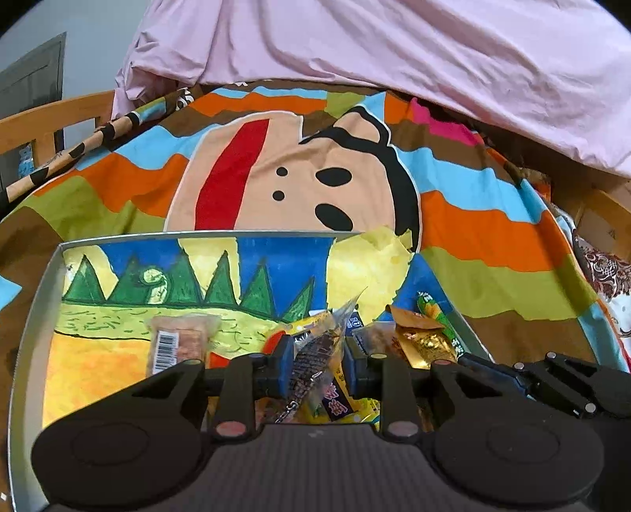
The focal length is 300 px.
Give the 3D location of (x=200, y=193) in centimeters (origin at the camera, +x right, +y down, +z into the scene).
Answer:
(-13.5, -9.2, 31.2)

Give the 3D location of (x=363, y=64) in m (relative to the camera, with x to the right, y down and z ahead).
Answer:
(0.088, -0.396, 0.446)

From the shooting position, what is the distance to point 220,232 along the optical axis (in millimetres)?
253

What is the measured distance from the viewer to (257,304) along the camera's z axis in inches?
9.65

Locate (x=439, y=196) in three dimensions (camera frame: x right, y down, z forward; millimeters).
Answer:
(160, -101, 348)

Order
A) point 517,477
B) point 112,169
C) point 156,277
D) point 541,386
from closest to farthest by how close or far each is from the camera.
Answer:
point 517,477 < point 541,386 < point 156,277 < point 112,169

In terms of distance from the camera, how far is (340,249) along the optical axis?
0.988 feet

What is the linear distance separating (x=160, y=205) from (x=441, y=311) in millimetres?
319

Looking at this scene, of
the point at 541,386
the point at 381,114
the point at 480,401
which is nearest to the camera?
the point at 480,401

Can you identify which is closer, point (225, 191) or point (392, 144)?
point (225, 191)

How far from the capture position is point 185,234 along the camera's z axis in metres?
0.241

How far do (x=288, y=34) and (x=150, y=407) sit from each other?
0.682 metres

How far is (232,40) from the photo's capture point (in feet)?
1.645

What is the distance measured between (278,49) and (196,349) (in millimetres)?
602

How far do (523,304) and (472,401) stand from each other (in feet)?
0.963

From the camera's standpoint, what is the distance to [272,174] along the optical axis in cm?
33.7

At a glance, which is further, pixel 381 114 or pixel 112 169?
pixel 381 114

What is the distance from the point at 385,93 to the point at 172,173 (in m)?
0.381

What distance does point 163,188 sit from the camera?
0.306 m

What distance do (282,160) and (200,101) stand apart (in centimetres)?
23.4

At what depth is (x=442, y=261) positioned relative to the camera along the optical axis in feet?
0.973

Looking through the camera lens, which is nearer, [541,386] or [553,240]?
[541,386]

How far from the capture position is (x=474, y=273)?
0.984 ft
